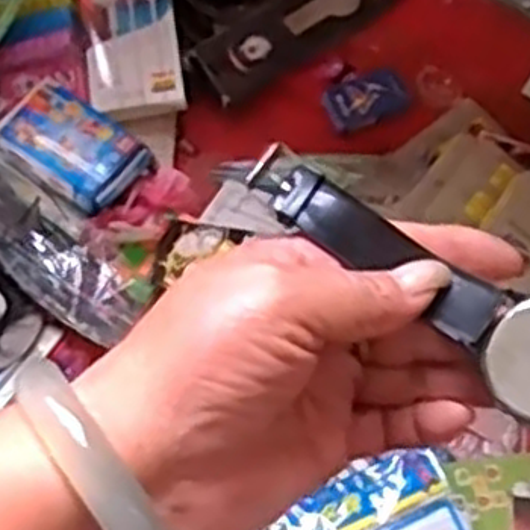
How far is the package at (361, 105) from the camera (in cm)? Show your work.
Opposite edges: (327, 115), (404, 82)
Actual size ≈ 7.1 cm
Apparent size = √((404 - 327)² + (115 - 82)²) = 84 px
Focal length ≈ 1020 px
Distance from the camera = focal length × actual size / apparent size = 1020 × 7.1 / 84 = 86.2 cm
